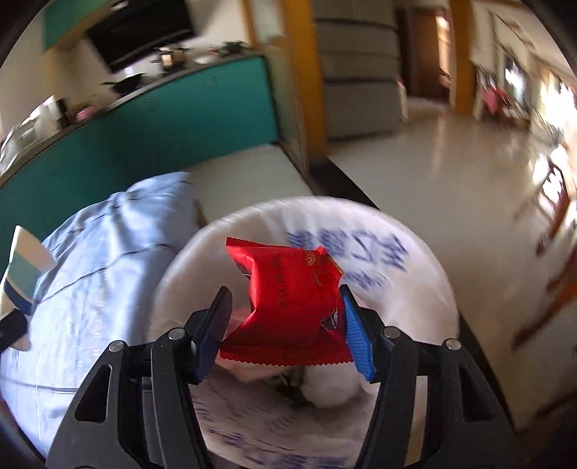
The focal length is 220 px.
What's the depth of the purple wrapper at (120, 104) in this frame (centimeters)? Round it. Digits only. Not in the image.
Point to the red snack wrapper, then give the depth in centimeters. (288, 299), 10 centimeters
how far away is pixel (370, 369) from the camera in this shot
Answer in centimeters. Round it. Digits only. 6
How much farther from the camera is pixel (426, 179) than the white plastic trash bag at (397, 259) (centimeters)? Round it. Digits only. 89
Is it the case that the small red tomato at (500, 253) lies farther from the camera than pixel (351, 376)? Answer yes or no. No small red tomato in this image.
